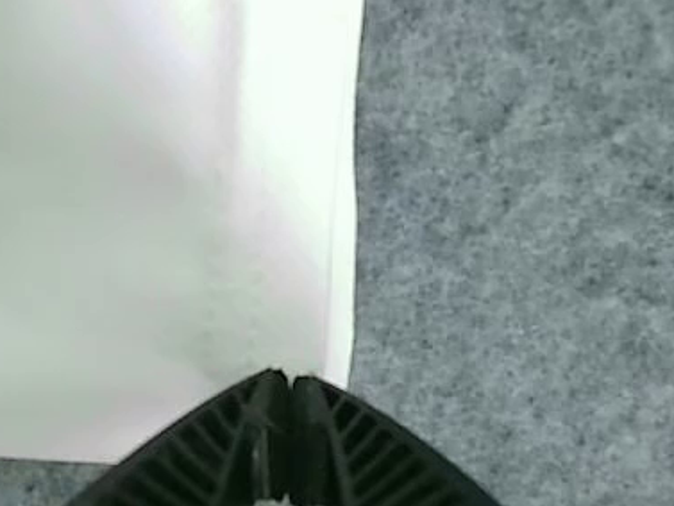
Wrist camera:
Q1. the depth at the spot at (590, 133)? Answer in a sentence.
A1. The distance between the lens and the spot at (590, 133) is 5.0 inches.

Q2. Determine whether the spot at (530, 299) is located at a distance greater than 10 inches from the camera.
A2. no

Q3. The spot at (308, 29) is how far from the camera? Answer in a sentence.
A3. From the lens, the spot at (308, 29) is about 5.3 inches away.

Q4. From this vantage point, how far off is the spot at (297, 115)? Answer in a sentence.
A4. Seen from the camera, the spot at (297, 115) lies at a depth of 5.4 inches.

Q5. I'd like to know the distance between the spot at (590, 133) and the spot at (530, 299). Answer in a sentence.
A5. Going straight from the spot at (590, 133) to the spot at (530, 299) covers 1.1 inches.

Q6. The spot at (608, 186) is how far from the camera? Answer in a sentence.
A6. Measured from the camera, the spot at (608, 186) is 5.1 inches away.

